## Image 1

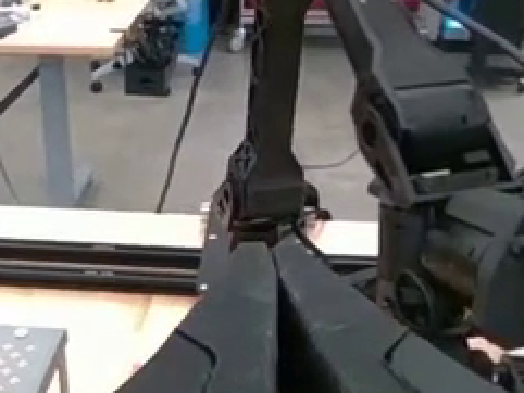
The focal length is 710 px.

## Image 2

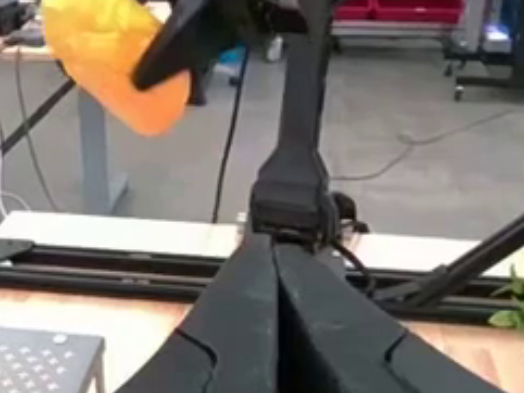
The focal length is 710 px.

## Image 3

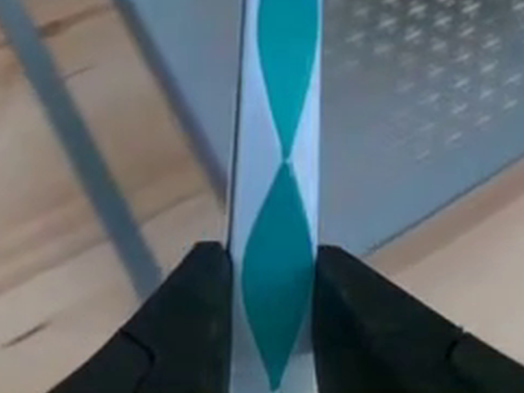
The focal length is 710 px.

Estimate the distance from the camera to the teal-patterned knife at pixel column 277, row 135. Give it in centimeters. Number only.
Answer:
10
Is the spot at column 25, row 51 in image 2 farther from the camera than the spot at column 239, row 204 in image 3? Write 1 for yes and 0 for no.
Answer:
1
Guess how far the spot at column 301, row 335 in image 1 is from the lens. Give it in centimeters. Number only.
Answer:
8
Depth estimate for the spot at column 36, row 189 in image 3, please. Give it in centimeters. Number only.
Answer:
34
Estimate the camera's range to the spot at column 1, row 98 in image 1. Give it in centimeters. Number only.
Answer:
355
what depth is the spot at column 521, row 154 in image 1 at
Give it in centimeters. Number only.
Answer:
327
